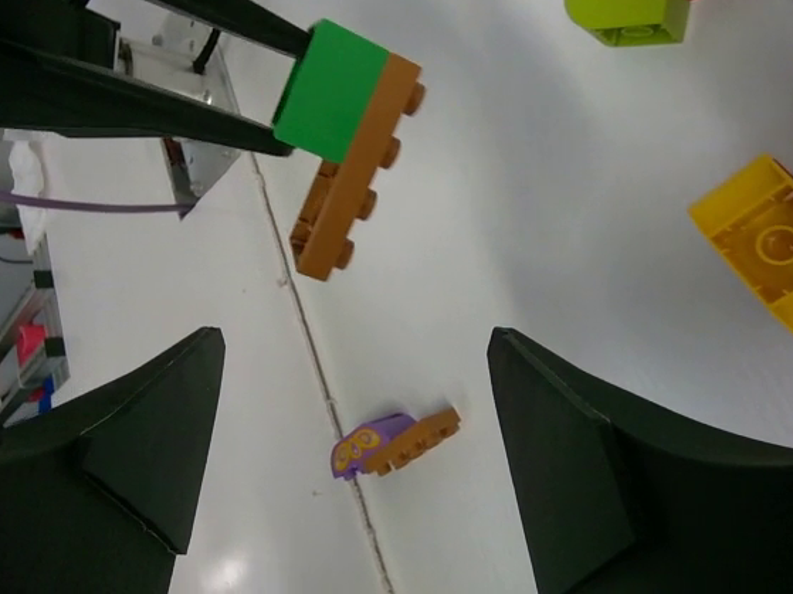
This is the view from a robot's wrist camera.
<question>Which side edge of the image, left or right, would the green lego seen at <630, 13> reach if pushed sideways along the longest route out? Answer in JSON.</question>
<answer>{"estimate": "left"}</answer>
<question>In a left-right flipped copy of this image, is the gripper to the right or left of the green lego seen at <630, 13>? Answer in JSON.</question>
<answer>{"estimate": "right"}</answer>
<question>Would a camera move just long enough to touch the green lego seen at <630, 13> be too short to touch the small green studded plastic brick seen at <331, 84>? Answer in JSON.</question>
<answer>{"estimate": "no"}</answer>
